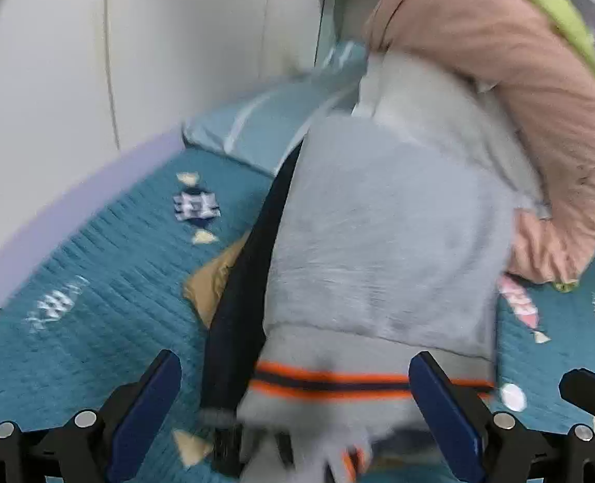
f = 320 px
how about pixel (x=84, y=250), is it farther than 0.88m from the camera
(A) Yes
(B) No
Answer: (B)
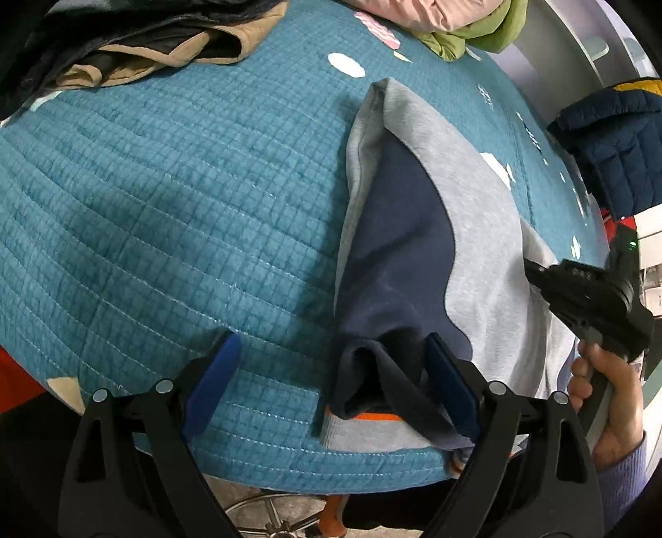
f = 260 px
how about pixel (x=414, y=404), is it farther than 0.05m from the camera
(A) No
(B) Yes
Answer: (B)
